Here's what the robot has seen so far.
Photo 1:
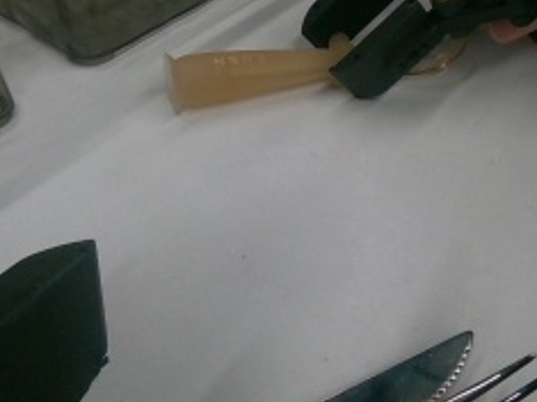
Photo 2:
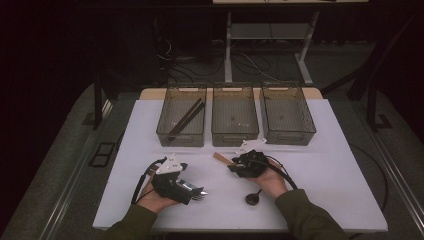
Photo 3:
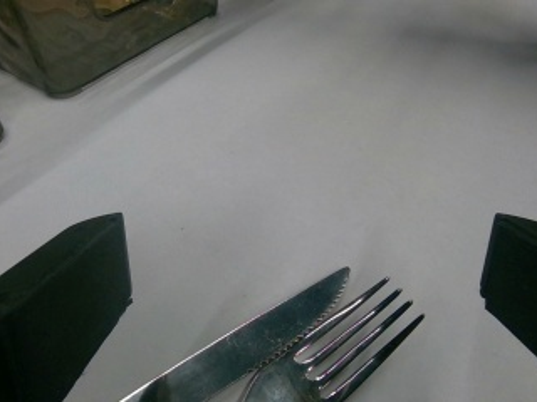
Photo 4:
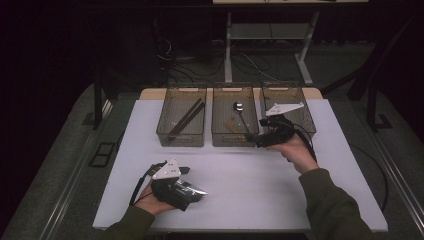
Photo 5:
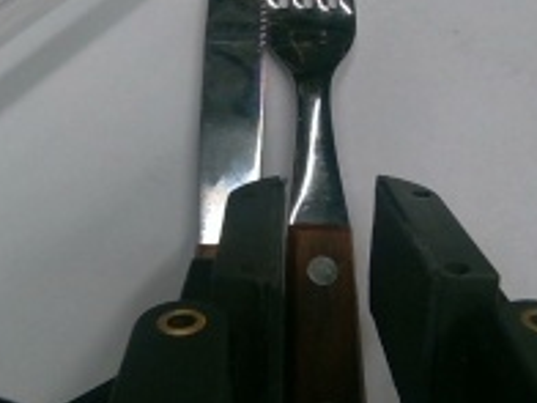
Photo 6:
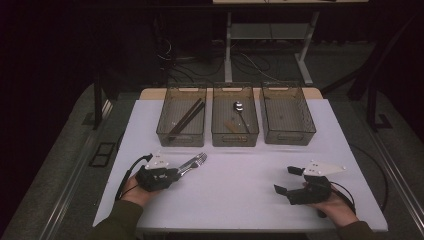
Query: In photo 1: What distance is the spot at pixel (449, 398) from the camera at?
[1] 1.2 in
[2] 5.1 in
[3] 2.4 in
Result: 2
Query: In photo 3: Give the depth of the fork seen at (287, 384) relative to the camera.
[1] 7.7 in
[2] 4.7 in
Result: 2
